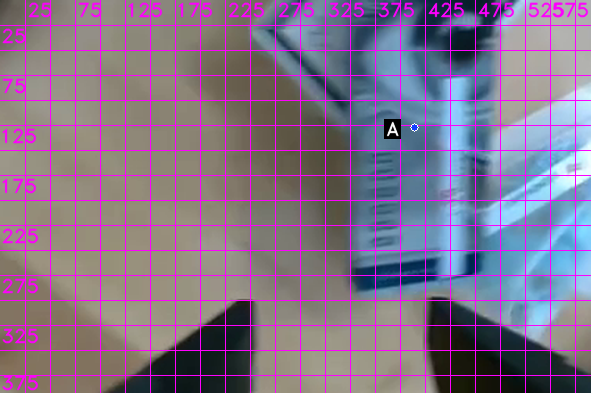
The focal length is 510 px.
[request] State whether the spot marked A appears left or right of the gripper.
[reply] Right
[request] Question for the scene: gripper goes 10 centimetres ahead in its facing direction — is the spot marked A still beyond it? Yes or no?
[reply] No
